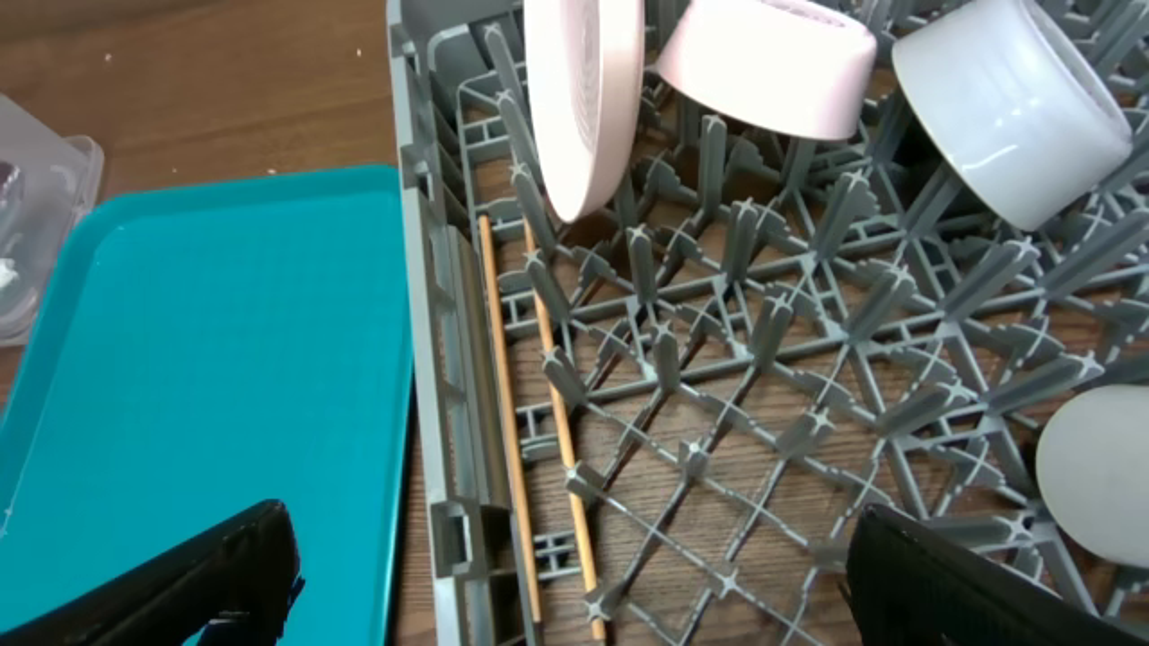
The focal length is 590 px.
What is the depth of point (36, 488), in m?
0.40
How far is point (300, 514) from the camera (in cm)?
35.5
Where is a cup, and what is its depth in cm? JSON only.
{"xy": [1015, 99], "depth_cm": 24.2}
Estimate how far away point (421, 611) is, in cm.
32.5
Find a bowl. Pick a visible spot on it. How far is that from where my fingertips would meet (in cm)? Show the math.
Where the fingertips would meet: at (568, 534), depth ≈ 9.5 cm
Bowl: at (772, 63), depth ≈ 27.6 cm
Ahead = object depth − fingertip depth = 27.6 − 9.5 = 18.1 cm
Right of the fingertips ≈ 9.7 cm
Down from the fingertips ≈ -15.7 cm
Straight-line distance = √(ahead² + right² + down²) = √(18.1² + 9.7² + (-15.7)²) = 25.8 cm
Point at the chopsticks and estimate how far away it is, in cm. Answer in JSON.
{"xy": [507, 431], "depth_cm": 33.1}
